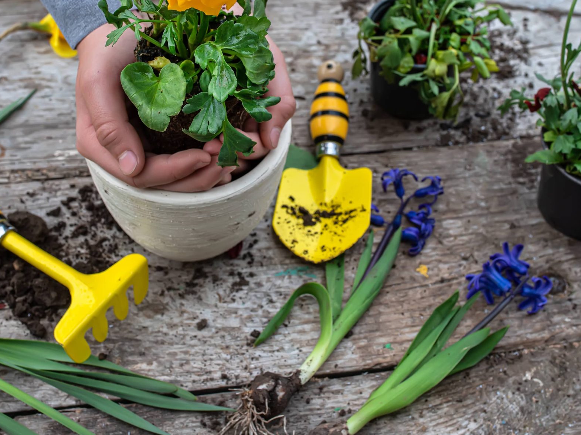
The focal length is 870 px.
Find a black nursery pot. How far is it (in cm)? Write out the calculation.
Location: (394, 92)
Edge pixels: (376, 4), (404, 118)
Size in the image = √((404 - 376)² + (118 - 4)²) = 117 px
True size ≈ 10.8 cm
Distance = focal length × true size / size in the image = 870 × 10.8 / 117 = 80.3 cm
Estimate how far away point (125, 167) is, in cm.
58.3
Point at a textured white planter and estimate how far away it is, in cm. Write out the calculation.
Location: (195, 211)
Edge pixels: (117, 223), (276, 190)
Size in the image = √((276 - 117)² + (223 - 190)²) = 162 px
True size ≈ 11.8 cm
Distance = focal length × true size / size in the image = 870 × 11.8 / 162 = 63.4 cm
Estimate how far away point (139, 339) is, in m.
0.670
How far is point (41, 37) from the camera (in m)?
0.846
